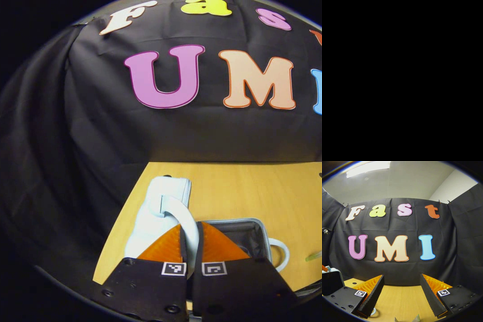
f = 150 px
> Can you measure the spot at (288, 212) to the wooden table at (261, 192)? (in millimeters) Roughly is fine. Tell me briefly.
Straight line: 143 mm.
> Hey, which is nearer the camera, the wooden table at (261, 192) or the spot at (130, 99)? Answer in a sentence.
The wooden table at (261, 192) is the nearer one.
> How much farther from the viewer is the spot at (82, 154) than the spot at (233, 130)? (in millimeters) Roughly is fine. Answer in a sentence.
That's about 282 mm.
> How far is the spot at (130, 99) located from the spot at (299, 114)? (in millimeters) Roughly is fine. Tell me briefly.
Best guess: 727 mm.
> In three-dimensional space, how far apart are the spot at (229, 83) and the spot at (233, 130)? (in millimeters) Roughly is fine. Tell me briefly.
Roughly 223 mm.
